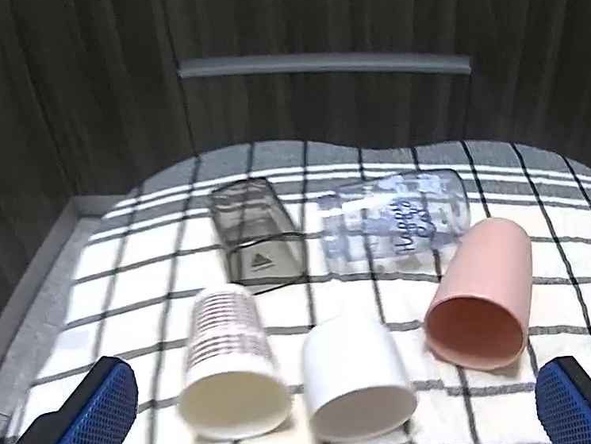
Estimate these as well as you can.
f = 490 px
**Question:** Someone wants to drag the pink cup at pixel (481, 295) to the ribbed cream cup at pixel (229, 367). Do they drag it right or left in the picture?
(A) right
(B) left
**Answer:** (B) left

**Question:** i want the white cup at pixel (358, 379) where the pink cup at pixel (481, 295) is. how far left/right, up/down and forward/back in camera terms?
(A) left: 8.1 centimetres, down: 4.2 centimetres, forward: 3.5 centimetres
(B) left: 8.1 centimetres, up: 4.2 centimetres, forward: 3.5 centimetres
(C) right: 8.1 centimetres, up: 4.2 centimetres, forward: 3.5 centimetres
(D) right: 8.1 centimetres, down: 4.2 centimetres, forward: 3.5 centimetres
**Answer:** (C) right: 8.1 centimetres, up: 4.2 centimetres, forward: 3.5 centimetres

**Question:** If the robot picked up the pink cup at pixel (481, 295), which way would it have to carry it in the image to reach the ribbed cream cup at pixel (229, 367), down or up?
(A) up
(B) down
**Answer:** (B) down

**Question:** is a 3.8 centimetres opening between the fingers too small for the white cup at pixel (358, 379)?
(A) Yes
(B) No
**Answer:** (A) Yes

